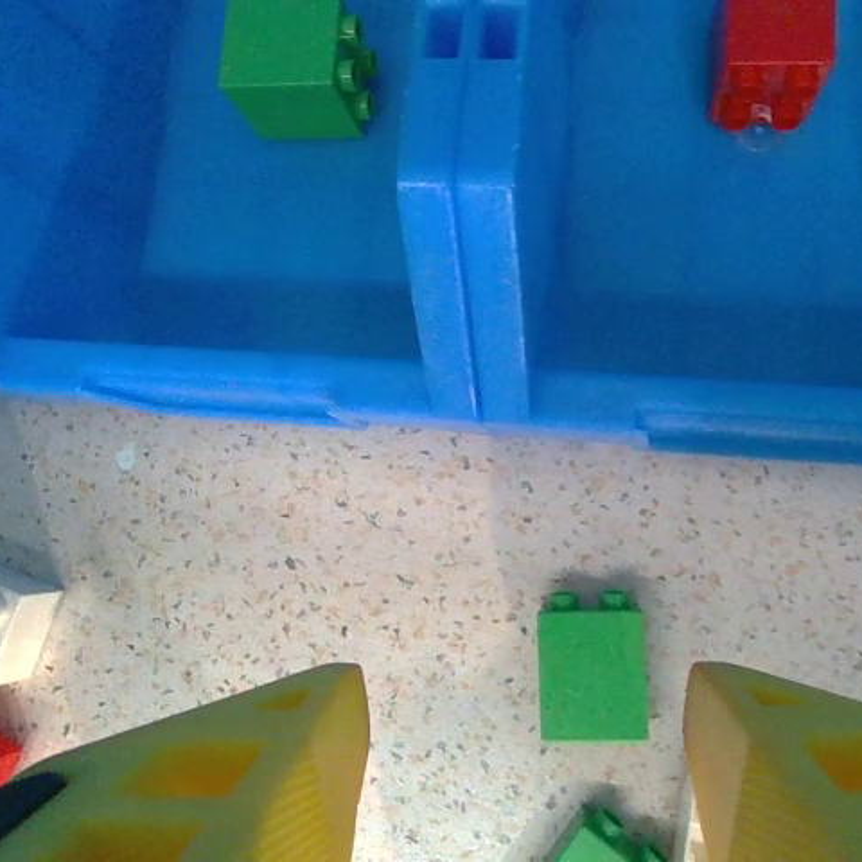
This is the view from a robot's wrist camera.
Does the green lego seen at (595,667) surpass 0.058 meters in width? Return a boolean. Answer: False
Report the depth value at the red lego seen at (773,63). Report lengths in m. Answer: 0.201 meters
